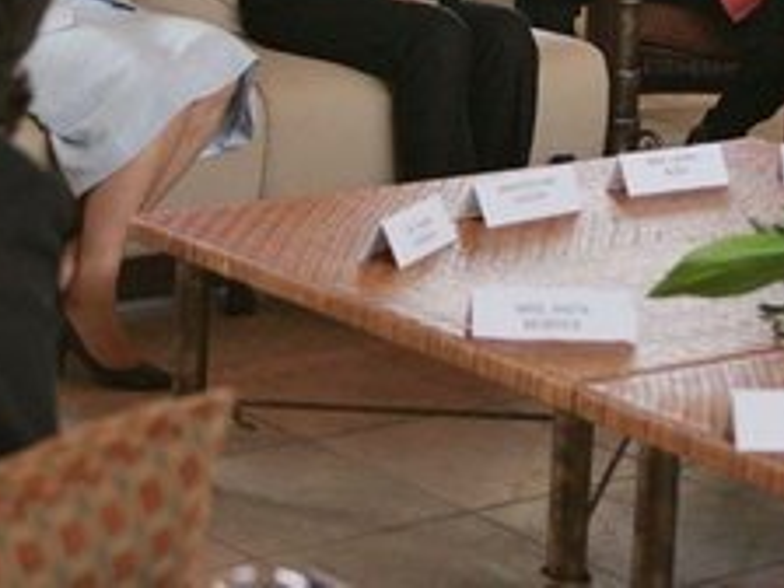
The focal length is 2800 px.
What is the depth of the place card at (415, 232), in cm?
389.9
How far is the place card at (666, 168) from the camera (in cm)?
437.1
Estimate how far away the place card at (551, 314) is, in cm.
351.0
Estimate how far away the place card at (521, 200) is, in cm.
415.6
